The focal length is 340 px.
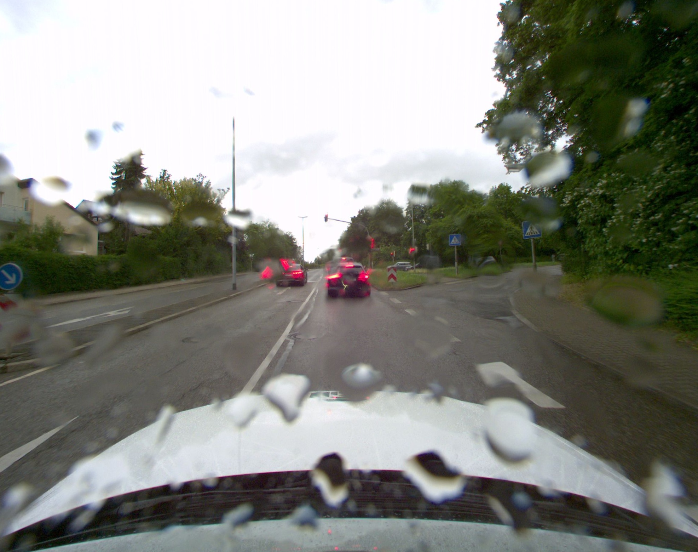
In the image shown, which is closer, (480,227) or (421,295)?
(421,295)

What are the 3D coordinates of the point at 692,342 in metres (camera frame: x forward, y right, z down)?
(5.80, 5.46, 1.03)

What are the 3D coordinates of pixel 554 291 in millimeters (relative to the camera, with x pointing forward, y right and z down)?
(14341, 8252, 587)

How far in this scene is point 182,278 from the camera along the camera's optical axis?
106 feet

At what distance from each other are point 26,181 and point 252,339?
31042mm

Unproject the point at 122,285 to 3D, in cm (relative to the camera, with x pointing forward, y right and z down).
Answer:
(2267, -1545, 65)

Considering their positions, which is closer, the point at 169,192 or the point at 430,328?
the point at 430,328

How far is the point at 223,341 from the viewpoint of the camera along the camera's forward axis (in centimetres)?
683

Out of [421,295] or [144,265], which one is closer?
[421,295]

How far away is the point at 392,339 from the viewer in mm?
6916

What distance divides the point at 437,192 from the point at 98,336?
189 ft

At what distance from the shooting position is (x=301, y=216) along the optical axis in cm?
6603

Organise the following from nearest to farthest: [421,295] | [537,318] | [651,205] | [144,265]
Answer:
[651,205] → [537,318] → [421,295] → [144,265]

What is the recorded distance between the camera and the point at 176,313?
10.1 meters

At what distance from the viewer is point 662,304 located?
21.2ft

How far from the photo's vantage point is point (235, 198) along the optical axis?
18.4 m

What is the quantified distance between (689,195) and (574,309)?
12.7 ft

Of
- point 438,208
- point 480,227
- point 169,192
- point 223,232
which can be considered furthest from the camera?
point 438,208

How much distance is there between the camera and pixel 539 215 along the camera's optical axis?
14.9 meters

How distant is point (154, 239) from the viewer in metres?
36.7

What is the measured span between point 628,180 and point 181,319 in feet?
38.7

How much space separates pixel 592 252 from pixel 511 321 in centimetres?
311

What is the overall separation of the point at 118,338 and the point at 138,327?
942 mm
